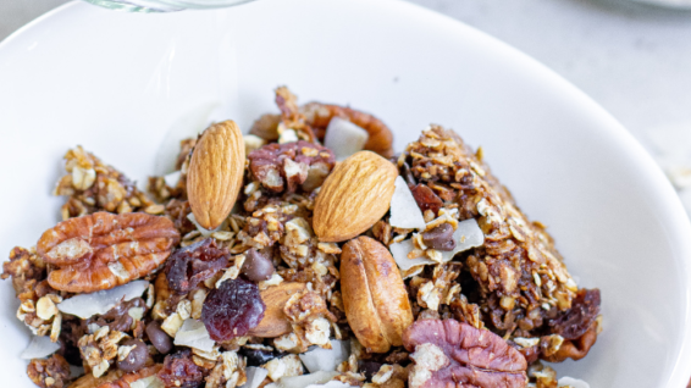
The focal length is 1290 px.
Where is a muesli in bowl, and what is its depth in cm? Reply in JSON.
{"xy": [305, 332], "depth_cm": 26.0}
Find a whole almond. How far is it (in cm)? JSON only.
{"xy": [374, 294], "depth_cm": 26.1}
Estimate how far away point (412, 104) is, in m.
0.306
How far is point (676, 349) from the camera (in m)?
0.255
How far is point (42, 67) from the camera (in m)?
0.283
